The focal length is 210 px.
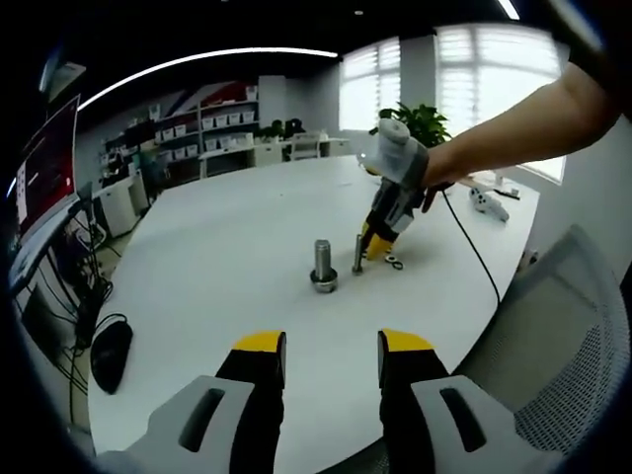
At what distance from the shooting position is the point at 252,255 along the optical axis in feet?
1.127

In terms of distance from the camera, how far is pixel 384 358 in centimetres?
8.1

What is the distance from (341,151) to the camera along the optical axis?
3.321 meters

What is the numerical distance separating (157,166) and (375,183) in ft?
16.615

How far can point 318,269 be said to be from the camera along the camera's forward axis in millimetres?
258

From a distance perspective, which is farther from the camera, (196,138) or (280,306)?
(196,138)

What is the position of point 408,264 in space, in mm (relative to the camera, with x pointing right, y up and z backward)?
(128, -38, -318)

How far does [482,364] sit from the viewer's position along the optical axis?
15.2cm

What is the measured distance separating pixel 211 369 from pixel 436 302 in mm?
283

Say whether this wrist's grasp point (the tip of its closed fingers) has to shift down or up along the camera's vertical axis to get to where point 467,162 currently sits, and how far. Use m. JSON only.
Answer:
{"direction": "up", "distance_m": 0.154}

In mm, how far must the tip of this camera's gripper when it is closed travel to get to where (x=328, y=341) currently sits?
99

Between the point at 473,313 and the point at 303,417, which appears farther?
the point at 473,313

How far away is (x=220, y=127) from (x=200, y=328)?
541.9 cm

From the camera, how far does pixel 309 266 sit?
1.043 ft

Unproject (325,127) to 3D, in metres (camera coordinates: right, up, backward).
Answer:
(-0.076, 2.665, -4.462)

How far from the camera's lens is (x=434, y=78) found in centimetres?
172.6

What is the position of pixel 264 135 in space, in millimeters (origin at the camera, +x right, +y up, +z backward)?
(-1096, 1775, -3121)

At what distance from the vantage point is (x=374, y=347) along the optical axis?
0.643 feet

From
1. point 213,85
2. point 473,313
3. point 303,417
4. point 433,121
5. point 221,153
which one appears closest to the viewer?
point 303,417

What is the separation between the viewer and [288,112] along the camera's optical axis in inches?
181.40

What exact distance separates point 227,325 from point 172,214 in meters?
0.524

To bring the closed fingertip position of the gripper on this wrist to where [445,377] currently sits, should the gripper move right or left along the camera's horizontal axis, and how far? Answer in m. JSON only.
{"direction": "right", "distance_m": 0.048}

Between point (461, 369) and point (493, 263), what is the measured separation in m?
0.247

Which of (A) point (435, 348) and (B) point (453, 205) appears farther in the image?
(B) point (453, 205)

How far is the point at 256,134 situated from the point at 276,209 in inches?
129.21

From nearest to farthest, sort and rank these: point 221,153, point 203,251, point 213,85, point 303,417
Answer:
point 303,417, point 203,251, point 221,153, point 213,85

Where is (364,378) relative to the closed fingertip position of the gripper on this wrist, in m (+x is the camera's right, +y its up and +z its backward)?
(0.037, -0.081, -0.040)
